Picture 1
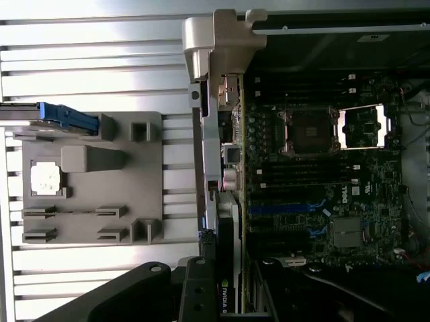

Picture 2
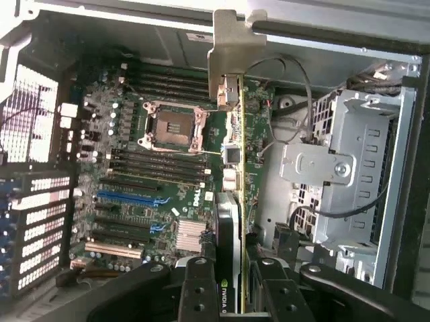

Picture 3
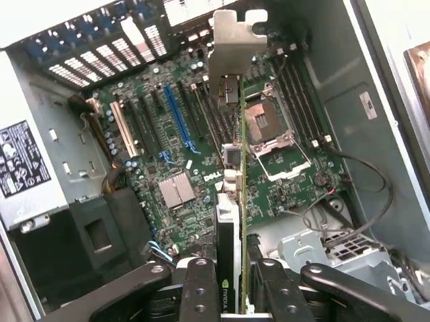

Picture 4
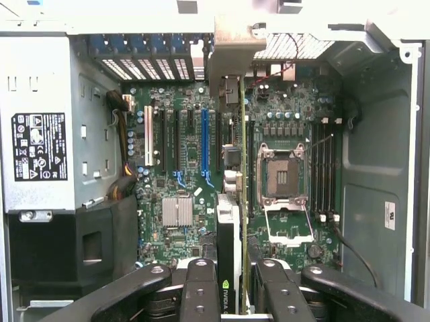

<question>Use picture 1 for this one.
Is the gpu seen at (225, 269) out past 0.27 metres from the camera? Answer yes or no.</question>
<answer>No</answer>
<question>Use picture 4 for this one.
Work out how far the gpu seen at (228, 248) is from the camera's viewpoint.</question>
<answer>It's 0.124 metres away.</answer>
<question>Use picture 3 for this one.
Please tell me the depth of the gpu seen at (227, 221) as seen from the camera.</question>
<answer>Its depth is about 0.127 metres.</answer>
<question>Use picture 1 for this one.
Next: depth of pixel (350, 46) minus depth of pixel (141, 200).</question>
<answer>I'd say -0.100 metres.</answer>
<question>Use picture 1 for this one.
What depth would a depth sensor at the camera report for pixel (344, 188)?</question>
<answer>0.409 metres or so.</answer>
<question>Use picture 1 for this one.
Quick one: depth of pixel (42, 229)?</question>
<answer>Around 0.406 metres.</answer>
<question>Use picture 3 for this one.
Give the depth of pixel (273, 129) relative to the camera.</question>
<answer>Roughly 0.398 metres from the viewpoint.</answer>
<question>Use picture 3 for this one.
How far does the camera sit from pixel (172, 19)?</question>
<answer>Estimated at 0.344 metres.</answer>
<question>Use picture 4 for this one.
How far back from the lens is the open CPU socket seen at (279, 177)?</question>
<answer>About 0.397 metres from the camera.</answer>
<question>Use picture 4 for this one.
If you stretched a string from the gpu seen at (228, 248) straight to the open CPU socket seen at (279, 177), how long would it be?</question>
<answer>The distance is about 0.288 metres.</answer>
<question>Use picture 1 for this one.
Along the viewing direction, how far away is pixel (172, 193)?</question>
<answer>Somewhere near 0.424 metres.</answer>
